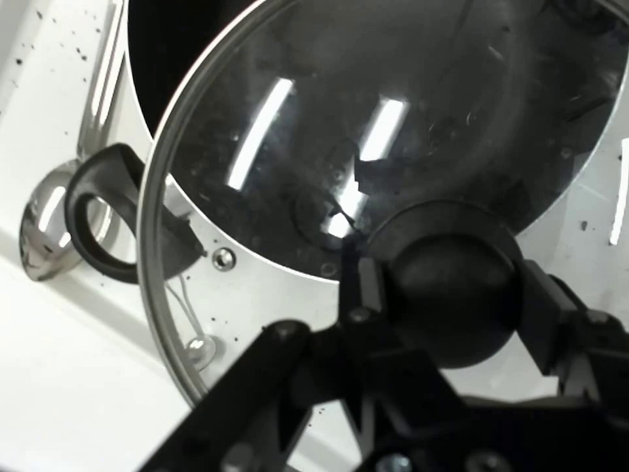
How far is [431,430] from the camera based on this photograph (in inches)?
3.13

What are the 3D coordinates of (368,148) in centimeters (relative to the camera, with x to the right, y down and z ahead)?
(2.5, -4.0, 22.0)

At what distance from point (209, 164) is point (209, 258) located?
18.5 centimetres

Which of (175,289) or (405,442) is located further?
(175,289)

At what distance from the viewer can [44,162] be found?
42.0 centimetres

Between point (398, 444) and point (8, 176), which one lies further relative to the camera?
point (8, 176)

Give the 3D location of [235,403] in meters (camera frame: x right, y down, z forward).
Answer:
(-0.015, 0.032, 0.095)

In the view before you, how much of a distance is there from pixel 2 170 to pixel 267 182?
31.2cm

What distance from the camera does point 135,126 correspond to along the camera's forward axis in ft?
1.291

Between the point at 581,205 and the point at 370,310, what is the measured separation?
0.274 m

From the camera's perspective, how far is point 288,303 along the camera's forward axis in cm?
40.5

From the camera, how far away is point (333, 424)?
0.423m

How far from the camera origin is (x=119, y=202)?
11.94 inches

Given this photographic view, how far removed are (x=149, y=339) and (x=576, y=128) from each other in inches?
14.76

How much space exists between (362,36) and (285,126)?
0.172 feet

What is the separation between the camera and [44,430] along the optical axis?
0.492m

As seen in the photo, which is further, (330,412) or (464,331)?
(330,412)

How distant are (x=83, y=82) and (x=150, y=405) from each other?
0.936 ft

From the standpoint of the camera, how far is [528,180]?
21.6 cm

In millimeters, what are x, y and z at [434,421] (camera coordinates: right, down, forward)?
(21, 32, 82)

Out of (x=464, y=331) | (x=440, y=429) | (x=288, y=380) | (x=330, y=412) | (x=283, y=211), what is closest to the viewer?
(x=440, y=429)

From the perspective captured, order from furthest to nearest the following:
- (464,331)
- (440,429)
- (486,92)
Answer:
(486,92), (464,331), (440,429)

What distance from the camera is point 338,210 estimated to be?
22.9 centimetres
